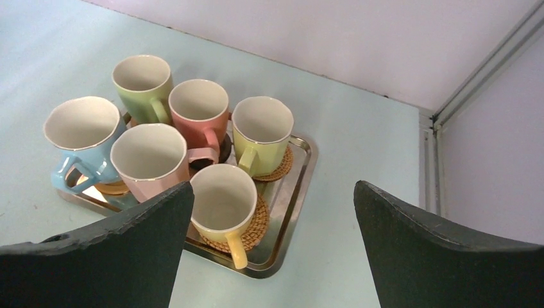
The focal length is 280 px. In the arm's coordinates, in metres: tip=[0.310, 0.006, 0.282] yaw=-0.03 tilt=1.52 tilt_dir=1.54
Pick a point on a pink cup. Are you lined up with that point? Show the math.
Pink cup: at (199, 97)
Spot straight below the gripper: (245, 286)
Gap right in the image ≈ -0.090 m
Gap up in the image ≈ 0.235 m
Image right, in the arm's axes = (cos(yaw), sin(yaw)) = (cos(-0.03), sin(-0.03)) = (1.000, -0.030)
Image up, in the arm's axes = (-sin(yaw), cos(yaw)) = (0.030, 1.000)
Move = gap right × image right + gap up × image up = -0.090 × (1.000, -0.030) + 0.235 × (0.030, 1.000) = (-0.083, 0.238) m
Goal = tip + move = (0.310, 0.006) + (-0.083, 0.238) = (0.227, 0.244) m
Length of the move = √((-0.083)² + 0.238²) = 0.252 m
Lined up (within 0.02 m)? 0.252 ≥ 0.02, so no
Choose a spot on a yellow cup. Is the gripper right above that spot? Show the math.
Yellow cup: at (263, 121)
Spot straight below the gripper: (245, 286)
Gap right in the image ≈ 0.007 m
Gap up in the image ≈ 0.199 m
Image right, in the arm's axes = (cos(yaw), sin(yaw)) = (cos(-0.03), sin(-0.03)) = (1.000, -0.030)
Image up, in the arm's axes = (-sin(yaw), cos(yaw)) = (0.030, 1.000)
Move = gap right × image right + gap up × image up = 0.007 × (1.000, -0.030) + 0.199 × (0.030, 1.000) = (0.013, 0.199) m
Goal = tip + move = (0.310, 0.006) + (0.013, 0.199) = (0.323, 0.205) m
Length of the move = √(0.013² + 0.199²) = 0.199 m
Lined up (within 0.02 m)? 0.199 ≥ 0.02, so no
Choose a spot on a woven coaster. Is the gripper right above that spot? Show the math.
Woven coaster: at (288, 165)
Spot straight below the gripper: (245, 286)
Gap right in the image ≈ 0.058 m
Gap up in the image ≈ 0.189 m
Image right, in the arm's axes = (cos(yaw), sin(yaw)) = (cos(-0.03), sin(-0.03)) = (1.000, -0.030)
Image up, in the arm's axes = (-sin(yaw), cos(yaw)) = (0.030, 1.000)
Move = gap right × image right + gap up × image up = 0.058 × (1.000, -0.030) + 0.189 × (0.030, 1.000) = (0.064, 0.187) m
Goal = tip + move = (0.310, 0.006) + (0.064, 0.187) = (0.374, 0.193) m
Length of the move = √(0.064² + 0.187²) = 0.198 m
Lined up (within 0.02 m)? 0.198 ≥ 0.02, so no
